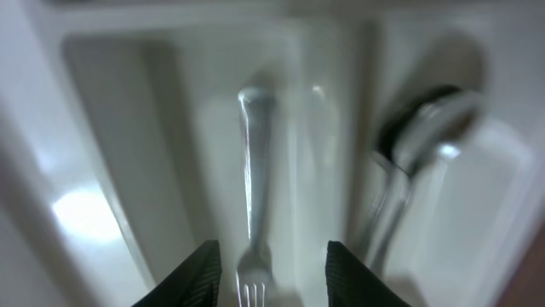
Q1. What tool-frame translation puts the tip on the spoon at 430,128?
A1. Right 9.6 centimetres, up 1.6 centimetres and forward 8.5 centimetres.

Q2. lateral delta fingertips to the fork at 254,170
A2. Left 1.0 centimetres.

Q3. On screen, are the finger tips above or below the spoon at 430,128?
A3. Below.

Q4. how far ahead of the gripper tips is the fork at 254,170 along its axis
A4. 7.9 centimetres.

